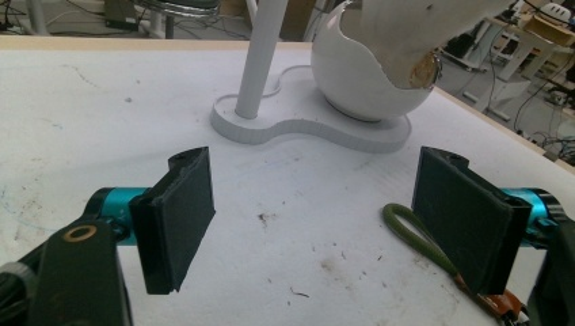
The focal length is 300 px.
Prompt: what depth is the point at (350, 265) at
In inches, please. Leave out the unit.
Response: 7.4

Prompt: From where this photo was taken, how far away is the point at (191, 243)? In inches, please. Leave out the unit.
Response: 3.4

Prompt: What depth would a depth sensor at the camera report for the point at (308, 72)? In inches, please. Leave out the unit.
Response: 15.4

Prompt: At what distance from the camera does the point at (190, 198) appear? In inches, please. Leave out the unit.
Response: 3.4

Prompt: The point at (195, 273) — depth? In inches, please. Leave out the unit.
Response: 6.1

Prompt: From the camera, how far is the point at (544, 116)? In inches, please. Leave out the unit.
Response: 126.6

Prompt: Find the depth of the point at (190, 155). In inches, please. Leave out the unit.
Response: 3.8

